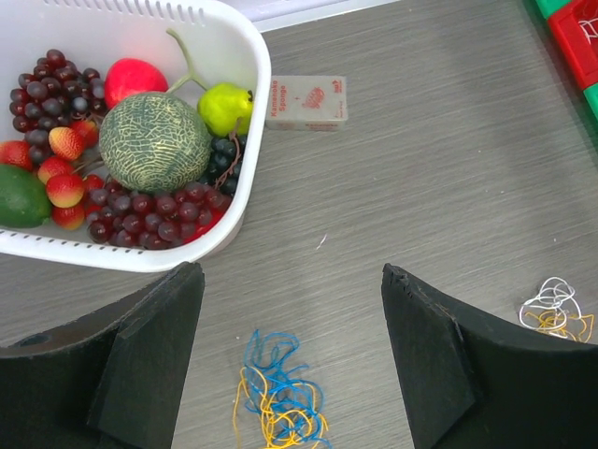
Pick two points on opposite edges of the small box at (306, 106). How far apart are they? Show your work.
Real span ≈ 7.3 cm
Endpoints: (306, 76), (306, 129)
Span in the image = 129 - 76 = 53 px
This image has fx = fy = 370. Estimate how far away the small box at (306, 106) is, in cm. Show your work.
Distance = focal length · real span / span in the image = 370 · 7.3 / 53 = 51.0 cm
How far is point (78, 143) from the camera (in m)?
0.428
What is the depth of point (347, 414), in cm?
43.2
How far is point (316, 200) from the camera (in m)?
0.488
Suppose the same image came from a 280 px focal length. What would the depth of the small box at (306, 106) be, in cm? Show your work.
Distance = focal length · real span / span in the image = 280 · 7.3 / 53 = 38.6 cm
